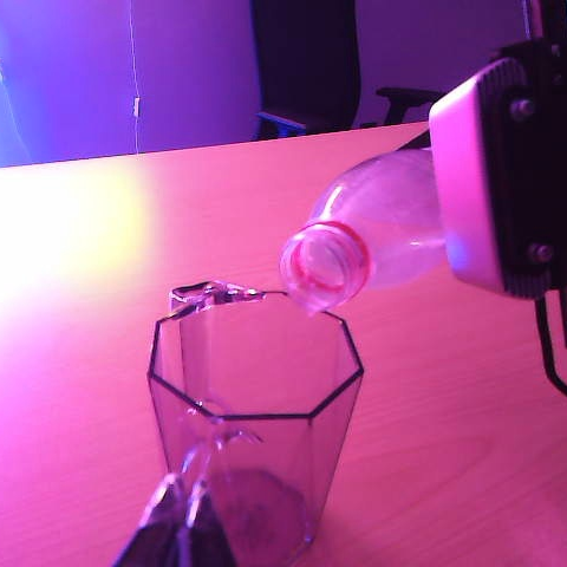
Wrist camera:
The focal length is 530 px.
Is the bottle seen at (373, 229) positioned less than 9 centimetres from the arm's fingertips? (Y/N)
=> N.
